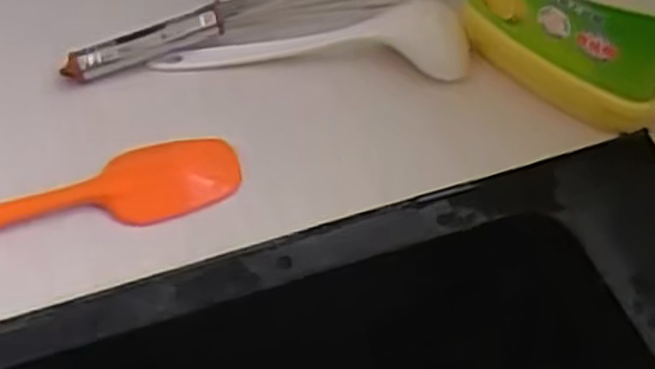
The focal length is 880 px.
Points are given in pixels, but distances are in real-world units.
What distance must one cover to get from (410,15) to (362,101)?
70 millimetres

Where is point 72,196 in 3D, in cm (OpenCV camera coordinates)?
(-16.0, 0.7, 54.4)

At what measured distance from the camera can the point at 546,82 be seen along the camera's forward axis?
0.598 meters

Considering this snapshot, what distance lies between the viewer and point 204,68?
63.8 centimetres

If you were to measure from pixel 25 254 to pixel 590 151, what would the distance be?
364 millimetres

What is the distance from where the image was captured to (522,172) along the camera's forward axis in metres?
0.579

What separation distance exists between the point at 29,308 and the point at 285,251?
0.154 m

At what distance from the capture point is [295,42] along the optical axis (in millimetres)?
629

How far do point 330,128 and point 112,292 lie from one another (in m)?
0.198

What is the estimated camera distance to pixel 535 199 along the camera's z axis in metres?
0.565

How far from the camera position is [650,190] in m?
0.558

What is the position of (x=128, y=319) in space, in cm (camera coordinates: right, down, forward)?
(-11.5, 7.7, 50.7)

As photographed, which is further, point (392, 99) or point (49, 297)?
point (392, 99)

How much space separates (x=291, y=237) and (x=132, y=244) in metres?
0.097

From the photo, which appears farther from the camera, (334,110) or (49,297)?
(334,110)

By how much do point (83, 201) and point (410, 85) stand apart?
0.239 meters

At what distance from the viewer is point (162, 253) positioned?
531mm

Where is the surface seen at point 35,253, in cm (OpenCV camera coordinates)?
(-17.8, 4.2, 53.0)

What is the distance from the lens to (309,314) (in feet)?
1.761

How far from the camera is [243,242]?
0.540 m
